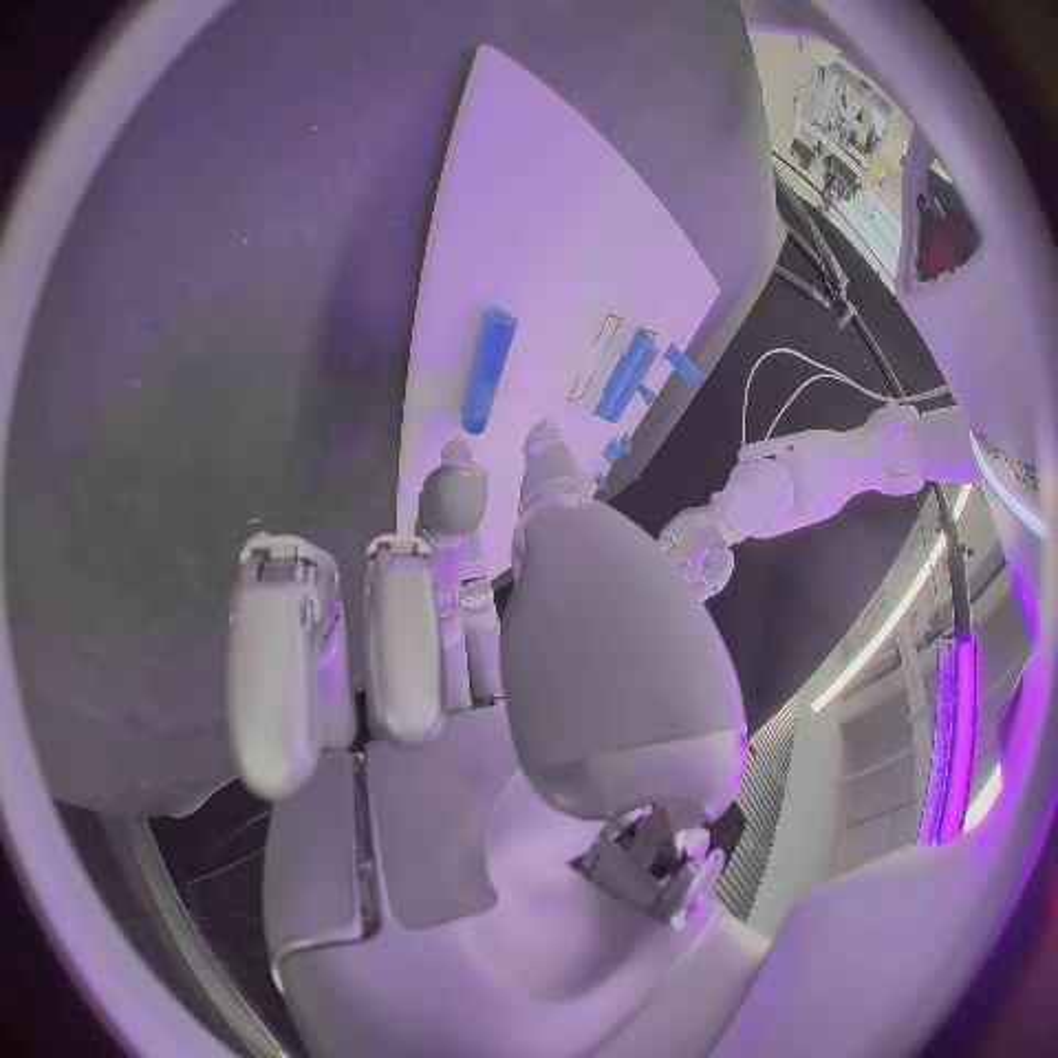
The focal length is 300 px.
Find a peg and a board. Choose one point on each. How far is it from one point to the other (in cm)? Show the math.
Peg: pixel (488, 366), depth ≈ 12.2 cm
Board: pixel (574, 245), depth ≈ 11.8 cm
Gap in the image plane ≈ 6.8 cm
Depth gap = 12.2 - 11.8 = 0.4 cm
Straight-line distance = √(gap in the image plane² + depth gap²) = √(6.8² + 0.4²) = 6.8 cm
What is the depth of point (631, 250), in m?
0.14
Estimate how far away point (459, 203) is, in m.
0.08
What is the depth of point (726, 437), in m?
0.64
